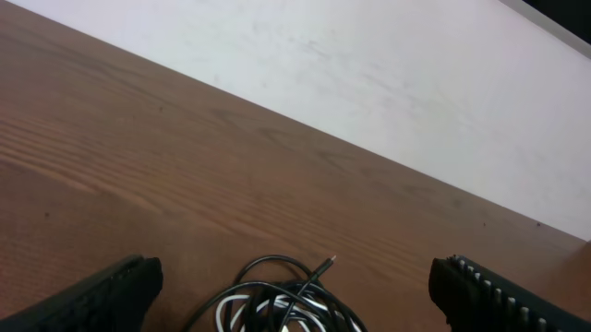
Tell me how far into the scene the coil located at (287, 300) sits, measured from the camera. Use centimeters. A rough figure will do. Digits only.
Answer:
26
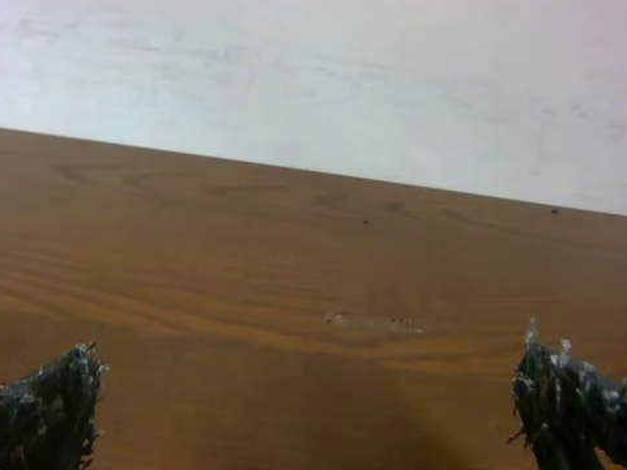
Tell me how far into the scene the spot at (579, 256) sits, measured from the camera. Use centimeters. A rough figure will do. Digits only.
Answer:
50
